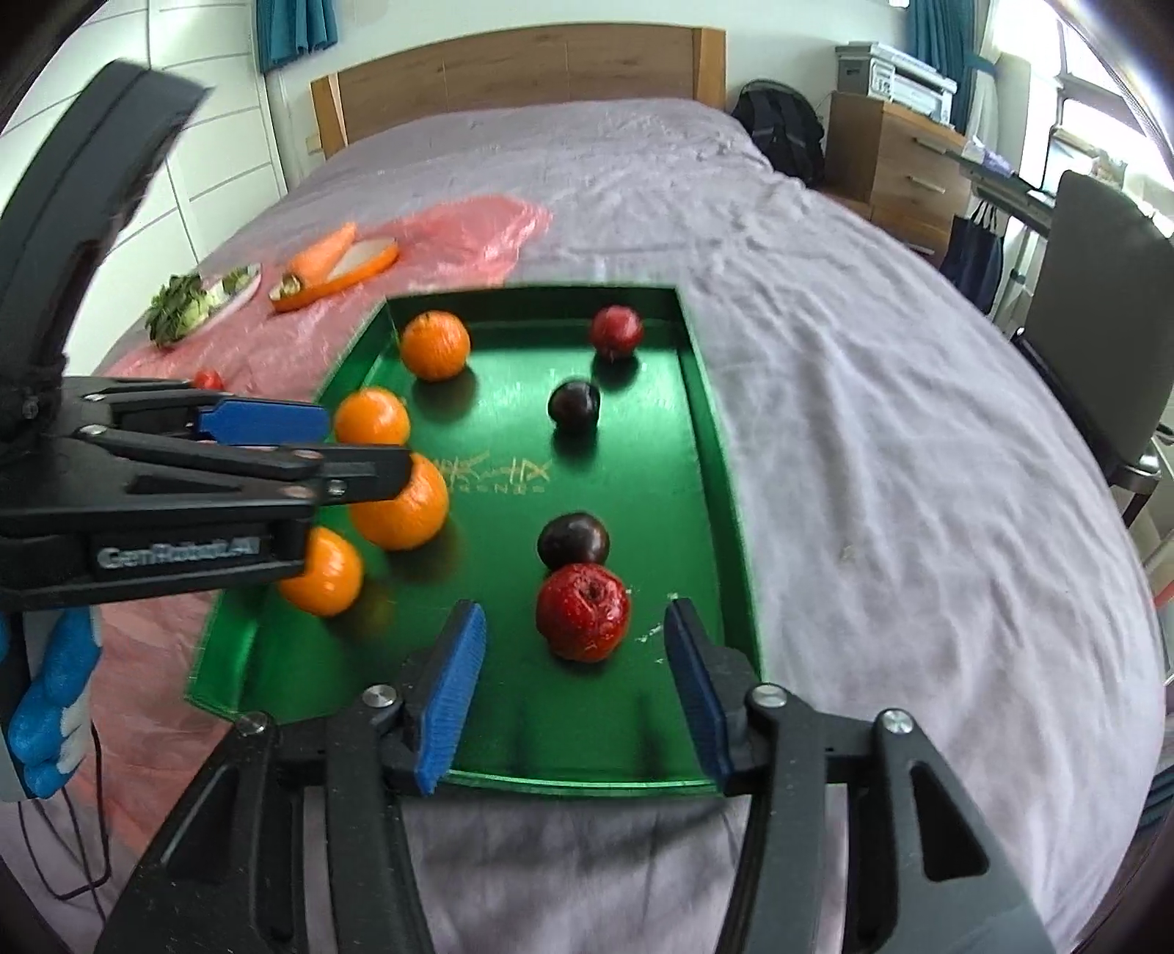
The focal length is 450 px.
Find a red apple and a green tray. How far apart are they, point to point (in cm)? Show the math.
Red apple: at (585, 607), depth ≈ 14.6 cm
Green tray: at (552, 726), depth ≈ 14.8 cm
Offset across the image ≈ 4.8 cm
Depth offset = 14.8 - 14.6 = 0.2 cm
Total distance = sqrt(offset across the image^2 + depth offset^2) = sqrt(4.8^2 + 0.2^2) = 4.8 cm
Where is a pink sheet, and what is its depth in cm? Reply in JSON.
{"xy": [287, 359], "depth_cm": 30.9}
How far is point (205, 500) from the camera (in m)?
0.062
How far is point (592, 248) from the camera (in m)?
0.411
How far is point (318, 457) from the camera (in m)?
0.106
